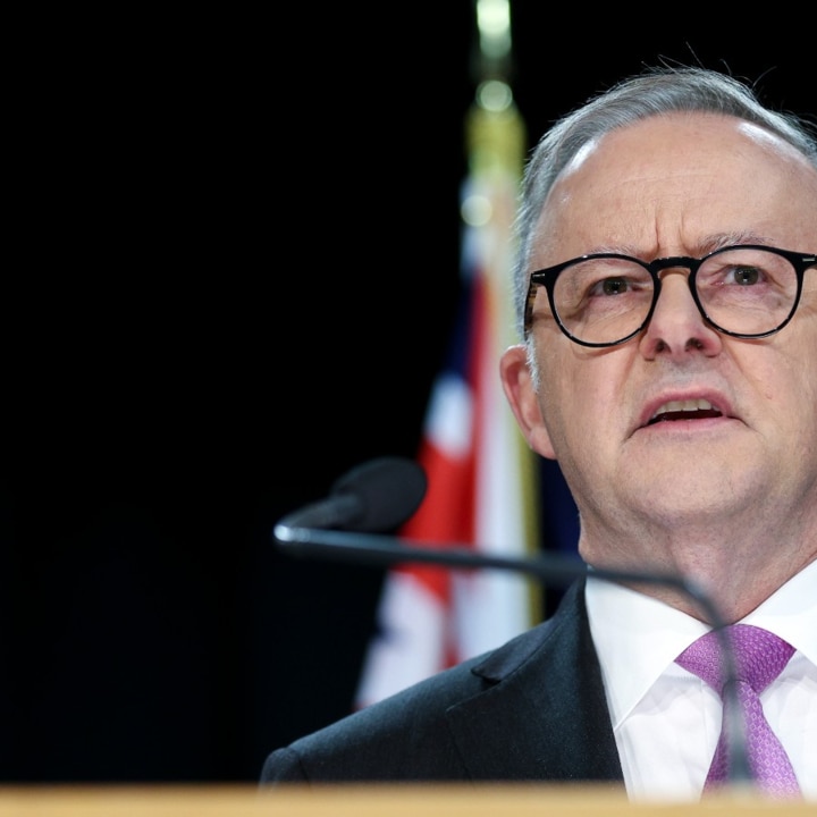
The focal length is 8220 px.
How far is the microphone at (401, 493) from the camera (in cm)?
364.7
